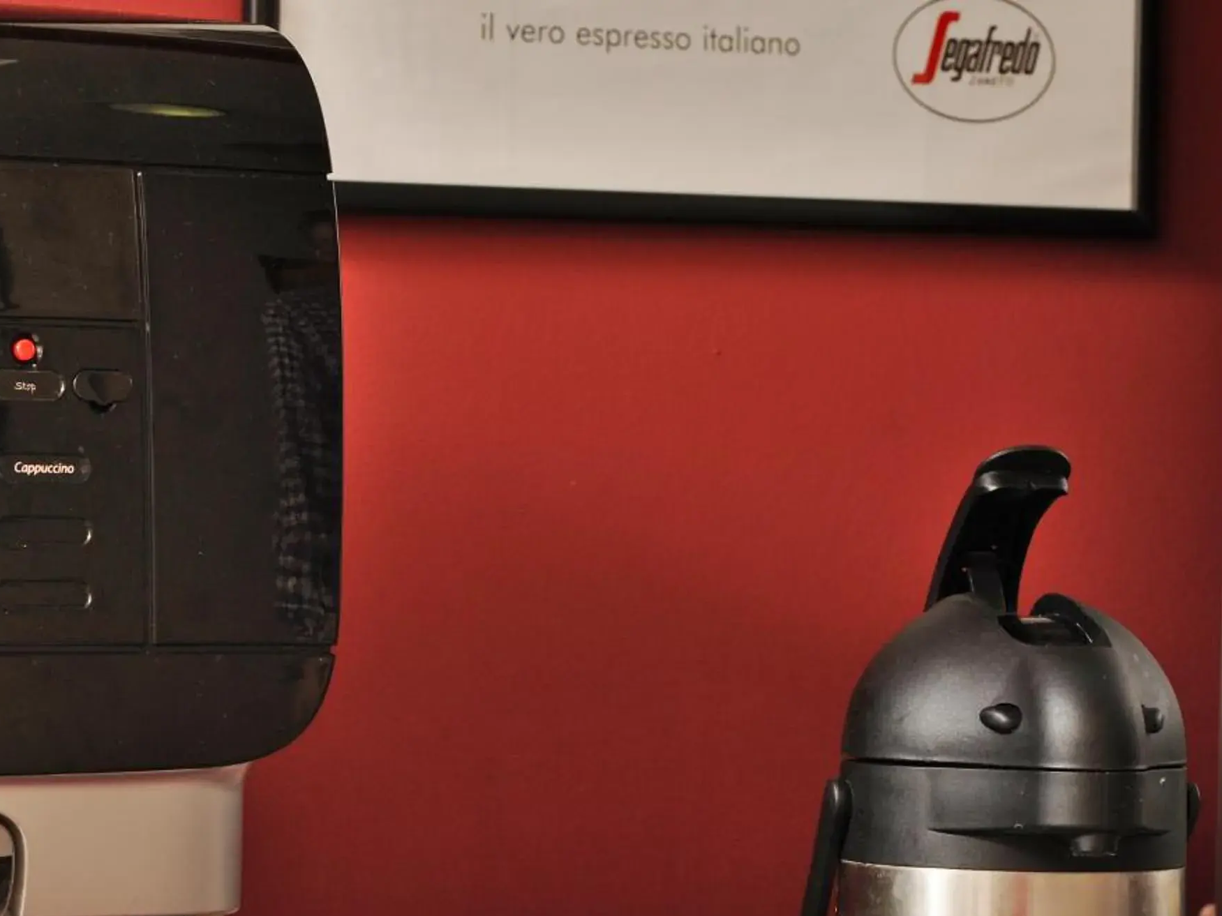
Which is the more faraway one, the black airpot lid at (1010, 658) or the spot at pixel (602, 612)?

spot at pixel (602, 612)

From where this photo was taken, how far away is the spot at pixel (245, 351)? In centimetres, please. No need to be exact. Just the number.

163

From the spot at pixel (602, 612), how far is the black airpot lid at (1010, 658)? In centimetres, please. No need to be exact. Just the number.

49

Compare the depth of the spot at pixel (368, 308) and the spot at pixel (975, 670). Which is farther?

spot at pixel (368, 308)

